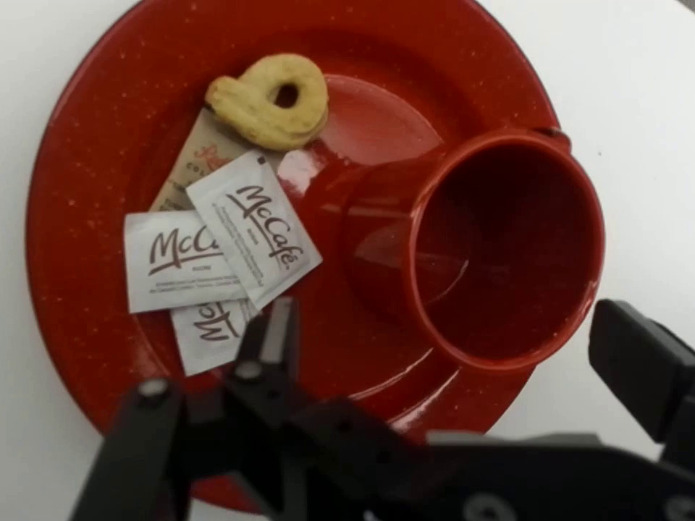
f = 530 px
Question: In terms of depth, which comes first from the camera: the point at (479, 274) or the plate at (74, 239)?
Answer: The plate at (74, 239), I think.

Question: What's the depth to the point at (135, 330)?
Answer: Somewhere near 23.3 cm.

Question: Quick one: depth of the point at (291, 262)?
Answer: The depth is 25.8 cm.

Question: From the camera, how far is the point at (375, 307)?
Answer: Roughly 25.7 cm.

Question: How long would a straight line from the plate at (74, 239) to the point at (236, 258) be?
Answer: I get 6.7 cm.

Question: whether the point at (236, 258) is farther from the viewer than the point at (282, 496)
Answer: yes

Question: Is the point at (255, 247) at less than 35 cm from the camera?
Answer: yes

